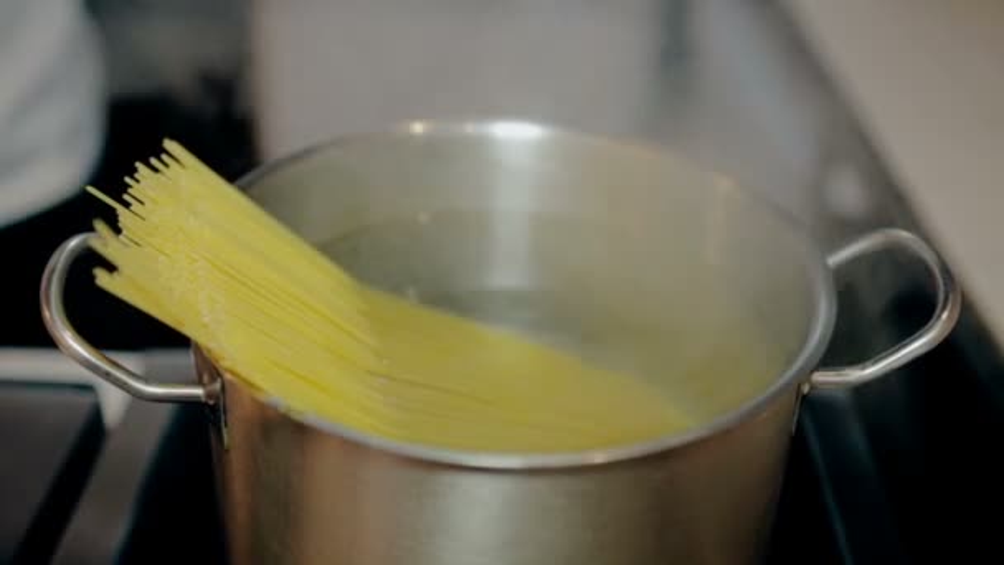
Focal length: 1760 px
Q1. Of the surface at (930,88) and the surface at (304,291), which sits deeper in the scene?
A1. That's the surface at (930,88).

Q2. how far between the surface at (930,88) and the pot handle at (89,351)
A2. The distance is about 0.414 m.

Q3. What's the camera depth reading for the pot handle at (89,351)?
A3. The pot handle at (89,351) sits about 0.655 m away.

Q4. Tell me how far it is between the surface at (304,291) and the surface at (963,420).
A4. ~0.275 m

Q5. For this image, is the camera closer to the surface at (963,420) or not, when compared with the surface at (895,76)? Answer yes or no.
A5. Yes

